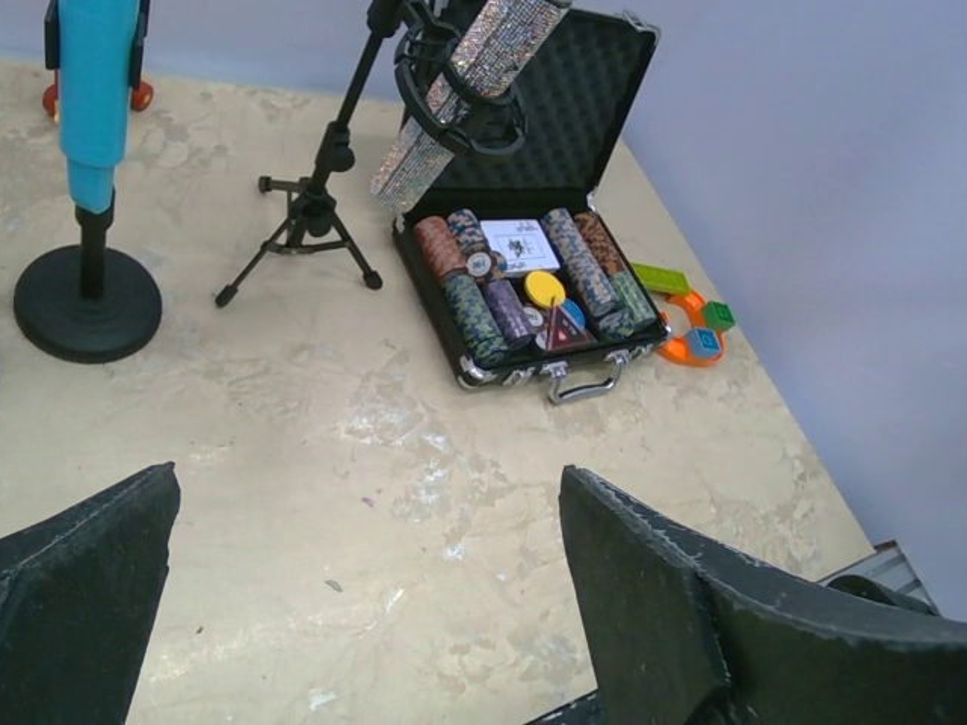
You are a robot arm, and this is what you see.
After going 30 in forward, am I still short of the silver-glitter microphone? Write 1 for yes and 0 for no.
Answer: 0
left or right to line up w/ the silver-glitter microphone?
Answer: right
